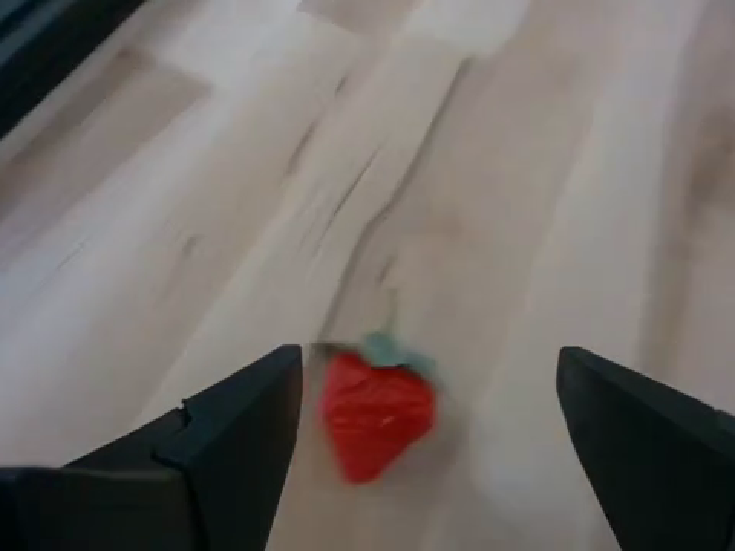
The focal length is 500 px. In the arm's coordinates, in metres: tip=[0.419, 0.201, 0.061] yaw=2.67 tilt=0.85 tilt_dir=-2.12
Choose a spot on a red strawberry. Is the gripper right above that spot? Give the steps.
Red strawberry: at (377, 400)
Going straight down, the gripper lands at: (418, 393)
Offset right in the picture: about -0.011 m
Offset up in the picture: about -0.001 m
Picture right, in the arm's axes = (cos(yaw), sin(yaw)) = (cos(2.67), sin(2.67)) = (-0.891, 0.454)
Picture up, in the arm's axes = (-sin(yaw), cos(yaw)) = (-0.454, -0.891)
Move = offset right * picture right + offset up * picture up = -0.011 * (-0.891, 0.454) + (-0.001) * (-0.454, -0.891) = (0.010, -0.004) m
New position = tip + move = (0.419, 0.201) + (0.010, -0.004) = (0.429, 0.197) m
Distance to move = sqrt(0.010^2 + (-0.004)^2) = 0.011 m
Lined up (within 0.02 m)? 0.011 < 0.02, so yes
